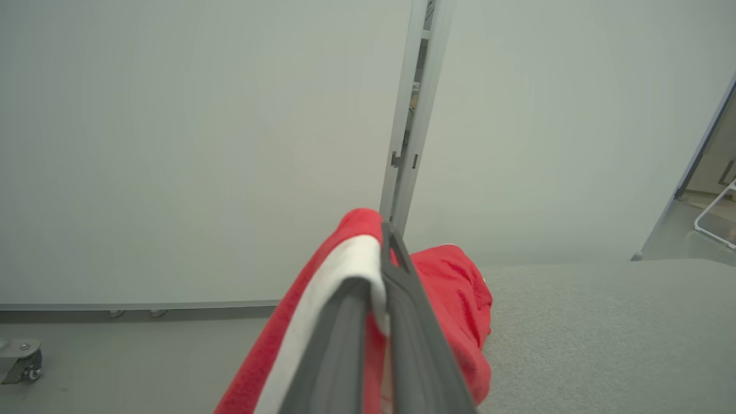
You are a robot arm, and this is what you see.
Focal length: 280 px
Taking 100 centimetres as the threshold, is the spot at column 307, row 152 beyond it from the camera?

No.

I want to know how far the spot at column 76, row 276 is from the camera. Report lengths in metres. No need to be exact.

Around 0.60 metres.

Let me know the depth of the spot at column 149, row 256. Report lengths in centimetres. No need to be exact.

Around 62 centimetres.

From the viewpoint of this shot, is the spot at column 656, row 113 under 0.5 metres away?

No.

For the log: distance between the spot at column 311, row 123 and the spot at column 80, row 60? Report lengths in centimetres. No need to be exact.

Around 41 centimetres.

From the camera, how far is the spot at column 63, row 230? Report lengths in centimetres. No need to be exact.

Around 56 centimetres.

